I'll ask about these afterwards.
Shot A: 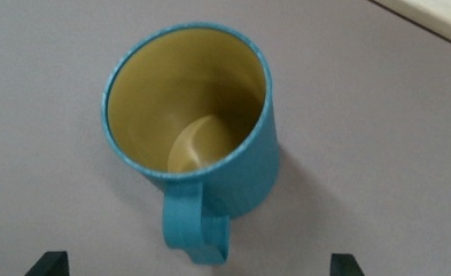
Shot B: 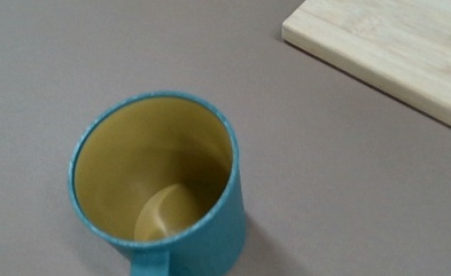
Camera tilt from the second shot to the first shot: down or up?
Down.

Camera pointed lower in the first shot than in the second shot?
Yes.

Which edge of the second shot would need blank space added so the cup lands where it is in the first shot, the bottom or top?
Bottom.

